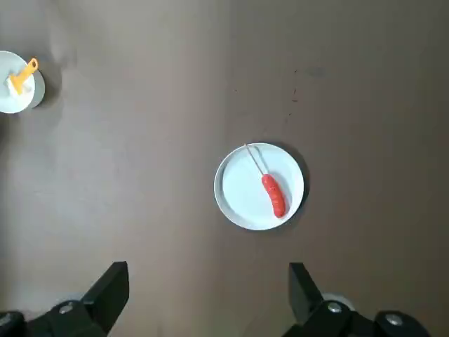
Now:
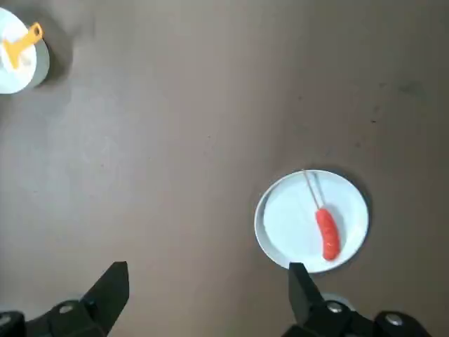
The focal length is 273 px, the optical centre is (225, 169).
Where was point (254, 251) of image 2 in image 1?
[219, 219]
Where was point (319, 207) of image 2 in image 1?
[263, 173]
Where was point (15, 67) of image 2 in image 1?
[19, 94]
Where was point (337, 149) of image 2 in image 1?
[270, 126]
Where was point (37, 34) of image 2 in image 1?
[34, 66]
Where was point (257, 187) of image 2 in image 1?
[214, 164]
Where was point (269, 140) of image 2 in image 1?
[217, 125]
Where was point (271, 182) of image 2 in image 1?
[224, 158]
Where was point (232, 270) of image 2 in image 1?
[204, 238]
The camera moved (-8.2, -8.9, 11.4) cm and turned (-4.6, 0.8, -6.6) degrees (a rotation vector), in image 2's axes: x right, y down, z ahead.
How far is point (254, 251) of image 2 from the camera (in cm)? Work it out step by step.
Same point in image 1: (219, 219)
Lens distortion: small
Without the rotation = (219, 219) rotated by (4.6, -0.8, 6.6) degrees = (211, 195)
Shift in y = 195 - 251 = -56 px
Pixels from centre = 195 - 169 = 26 px
Depth = (focal length * move down - pixels from centre * move ahead) / shift = (273 * (-8.9) - 26 * 11.4) / (-56) = (-2429.7 - 296.4) / (-56) = -2726.1 / (-56) = 48.7 cm
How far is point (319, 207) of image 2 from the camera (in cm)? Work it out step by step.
Same point in image 1: (263, 173)
Lens distortion: small
Without the rotation = (263, 173) rotated by (4.6, -0.8, 6.6) degrees = (260, 155)
Shift in x = 260 - 319 = -59 px
Pixels from centre = 260 - 225 = 35 px
Depth = (focal length * move right - pixels from centre * move ahead) / shift = (273 * (-8.2) - 35 * 11.4) / (-59) = (-2238.6 - 399) / (-59) = -2637.6 / (-59) = 44.7 cm
